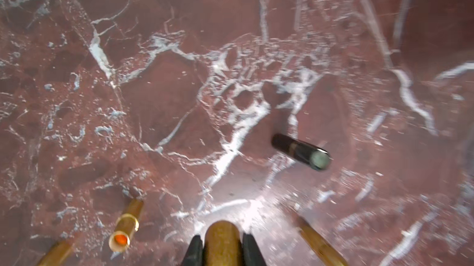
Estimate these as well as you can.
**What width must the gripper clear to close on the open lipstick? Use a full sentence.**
To grasp the open lipstick, the gripper must open about 20 mm.

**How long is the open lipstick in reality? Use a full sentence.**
The actual length of the open lipstick is close to 57 mm.

